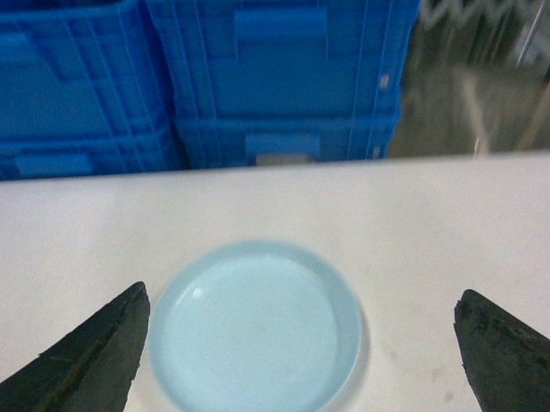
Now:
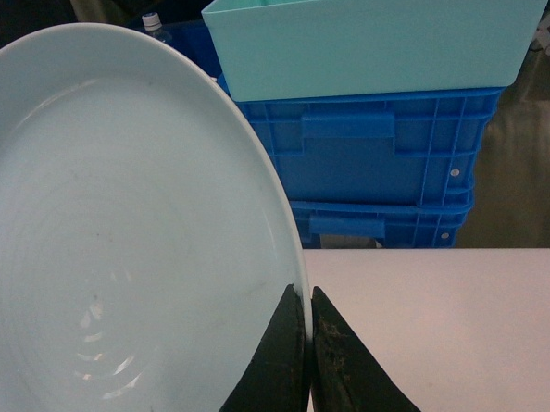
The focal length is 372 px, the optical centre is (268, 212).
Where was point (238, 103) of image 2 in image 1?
[167, 2]
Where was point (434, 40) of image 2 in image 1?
out of view
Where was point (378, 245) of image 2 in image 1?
[313, 164]
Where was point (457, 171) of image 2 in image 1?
[387, 76]
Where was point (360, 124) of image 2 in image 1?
[293, 21]
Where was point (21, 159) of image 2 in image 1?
out of view
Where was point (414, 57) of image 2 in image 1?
out of view
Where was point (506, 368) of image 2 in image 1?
[436, 248]
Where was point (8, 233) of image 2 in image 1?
out of view
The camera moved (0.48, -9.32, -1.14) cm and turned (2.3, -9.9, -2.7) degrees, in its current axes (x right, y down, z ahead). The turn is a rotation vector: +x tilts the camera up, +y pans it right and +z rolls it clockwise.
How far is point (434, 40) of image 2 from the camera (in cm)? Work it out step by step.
Same point in image 1: out of view, so can't triangulate
Depth by eye ≈ 35.1 cm
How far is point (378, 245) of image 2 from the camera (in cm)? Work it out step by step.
Same point in image 1: (313, 164)
Lens distortion: small
Without the rotation = (313, 164) rotated by (-2.3, 9.9, 2.7) degrees = (382, 181)
Parallax in y = 181 - 245 = -64 px
Pixels from centre = 181 - 212 = -31 px
Depth = (focal length × move down - pixels from centre × move ahead) / parallax = (372 × (-9.32) - (-31) × (-1.14)) / (-64) = (-3467.04 - 35.34) / (-64) = -3502.38 / (-64) = 54.7 cm
